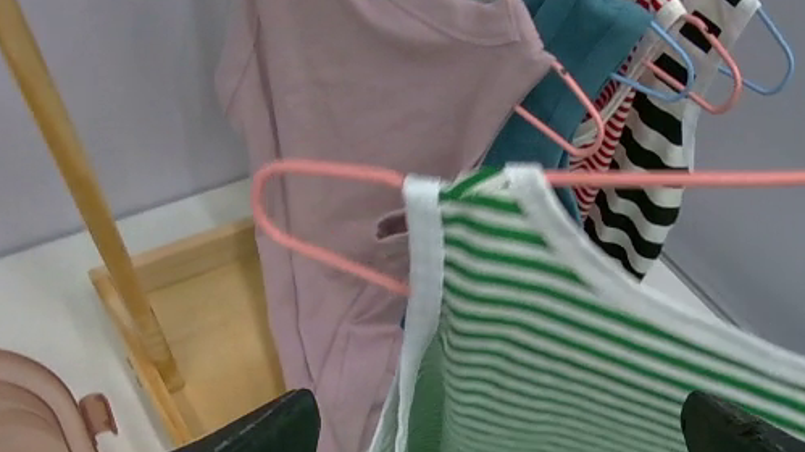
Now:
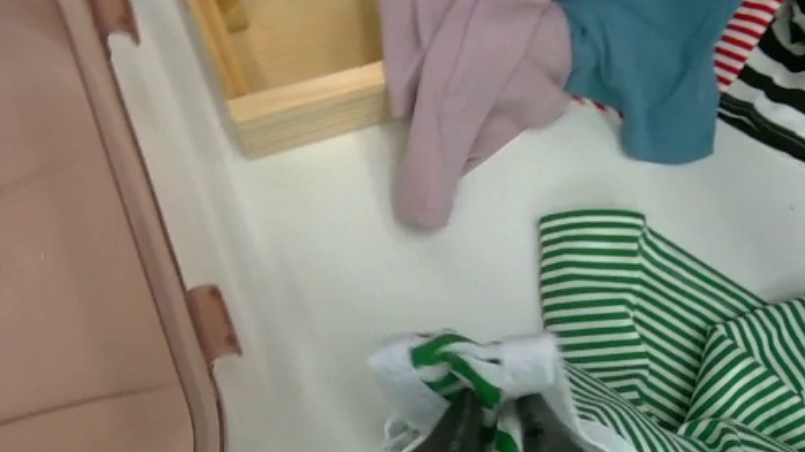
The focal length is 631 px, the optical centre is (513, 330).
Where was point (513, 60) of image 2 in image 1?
[379, 375]
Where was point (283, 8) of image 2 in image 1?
[209, 366]
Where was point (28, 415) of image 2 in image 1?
out of view
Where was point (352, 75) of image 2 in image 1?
hidden
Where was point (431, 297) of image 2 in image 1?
out of view
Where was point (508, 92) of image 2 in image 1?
[380, 396]
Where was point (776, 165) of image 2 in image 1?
hidden
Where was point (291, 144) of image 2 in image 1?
out of view
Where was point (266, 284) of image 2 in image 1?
out of view
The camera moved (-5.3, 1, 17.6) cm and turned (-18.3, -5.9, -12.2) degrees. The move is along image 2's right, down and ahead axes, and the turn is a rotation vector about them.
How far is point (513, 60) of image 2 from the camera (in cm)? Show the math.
In image 1: (379, 375)
Lens distortion: small
With the camera's turn undone = (379, 375) rotated by (18.3, 5.9, 12.2) degrees = (458, 149)
Shift in y = 149 - 60 = 89 px
Pixels from centre = 149 - 330 = -181 px
Depth = (focal length × move down - pixels from centre × move ahead) / shift = (631 × 1 - (-181) × 17.6) / 89 = (631 - (-3185.6)) / 89 = 3816.6 / 89 = 42.9 cm
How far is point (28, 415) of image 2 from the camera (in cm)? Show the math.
In image 1: out of view, so can't triangulate
Estimated depth ≈ 37.1 cm
